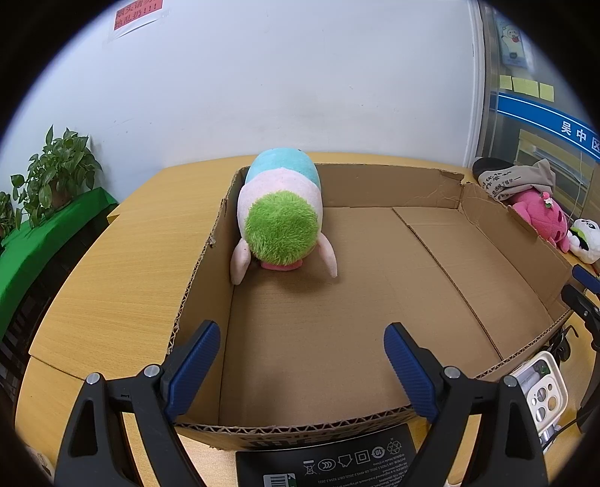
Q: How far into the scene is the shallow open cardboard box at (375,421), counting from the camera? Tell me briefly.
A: It's about 0.079 m away.
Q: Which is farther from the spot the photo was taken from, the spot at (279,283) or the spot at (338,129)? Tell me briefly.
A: Farther: the spot at (338,129)
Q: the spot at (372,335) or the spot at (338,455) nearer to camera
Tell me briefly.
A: The spot at (338,455) is closer to the camera.
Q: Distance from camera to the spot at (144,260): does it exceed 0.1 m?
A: Yes
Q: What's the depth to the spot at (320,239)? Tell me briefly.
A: Depth: 0.221 m.
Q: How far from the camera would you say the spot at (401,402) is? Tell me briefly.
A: The spot at (401,402) sits about 0.138 m away.
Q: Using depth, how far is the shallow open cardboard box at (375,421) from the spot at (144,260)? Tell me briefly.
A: It's about 0.324 m.
